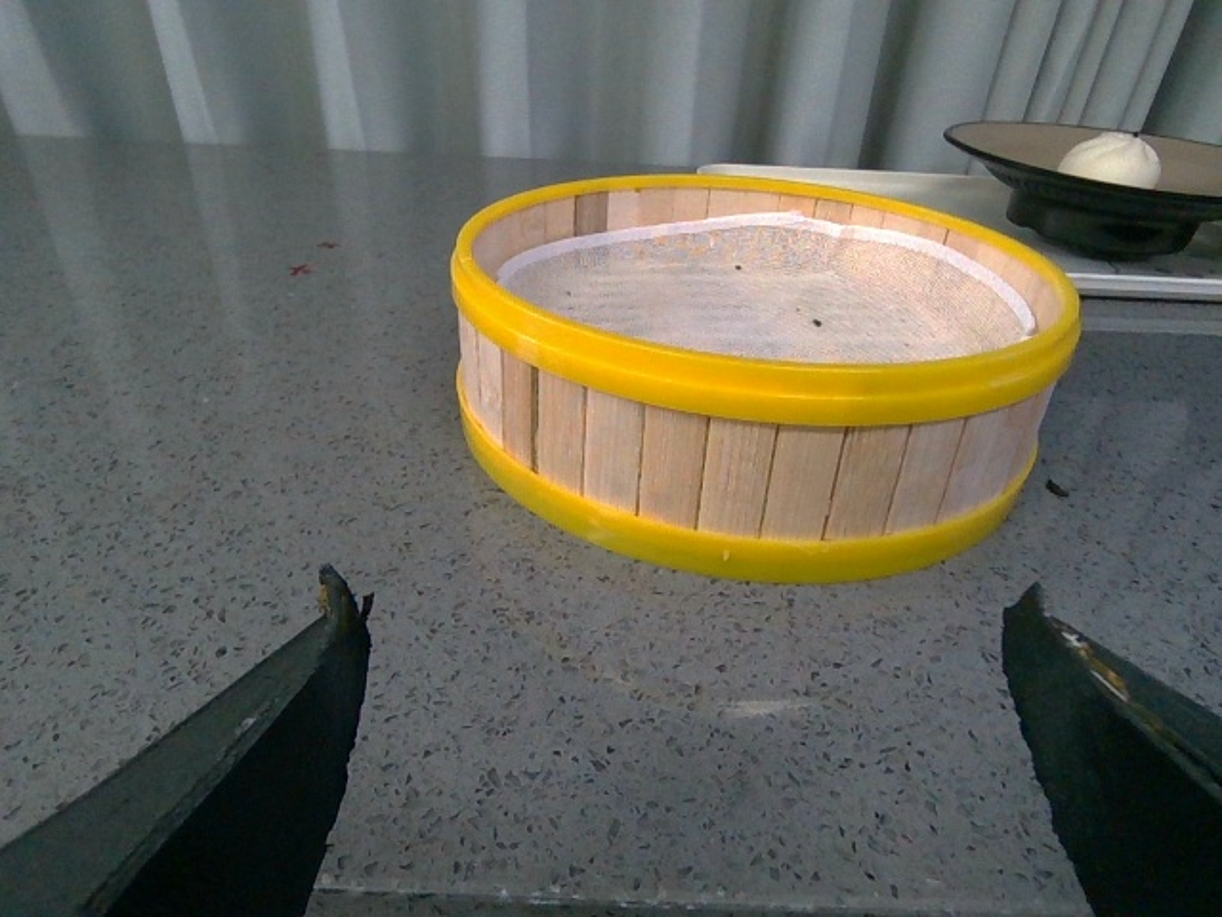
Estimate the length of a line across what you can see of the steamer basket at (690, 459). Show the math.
Actual span ≈ 18.1 cm
Opposite edges: (461, 341), (1042, 416)
Apparent span = √((1042 − 461)² + (416 − 341)²) = 586 px
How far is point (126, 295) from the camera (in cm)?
38.8
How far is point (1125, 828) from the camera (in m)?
0.079
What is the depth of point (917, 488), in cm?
21.1
